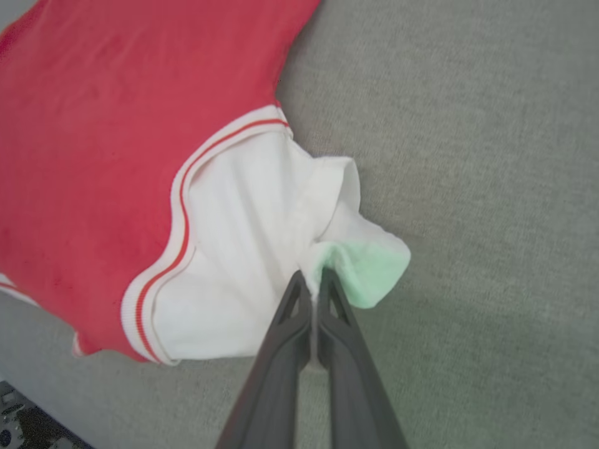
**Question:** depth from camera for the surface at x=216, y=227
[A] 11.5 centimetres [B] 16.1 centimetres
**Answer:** [B] 16.1 centimetres

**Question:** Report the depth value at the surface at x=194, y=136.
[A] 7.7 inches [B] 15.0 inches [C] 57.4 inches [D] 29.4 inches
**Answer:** [A] 7.7 inches

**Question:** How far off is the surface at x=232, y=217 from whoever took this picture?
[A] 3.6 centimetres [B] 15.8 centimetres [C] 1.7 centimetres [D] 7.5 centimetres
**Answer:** [B] 15.8 centimetres

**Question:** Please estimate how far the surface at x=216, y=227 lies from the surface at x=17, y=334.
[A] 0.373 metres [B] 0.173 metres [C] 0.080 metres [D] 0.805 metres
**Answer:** [B] 0.173 metres

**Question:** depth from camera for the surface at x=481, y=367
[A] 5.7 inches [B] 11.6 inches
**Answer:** [A] 5.7 inches

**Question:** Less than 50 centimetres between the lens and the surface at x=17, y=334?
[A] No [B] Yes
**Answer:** [B] Yes

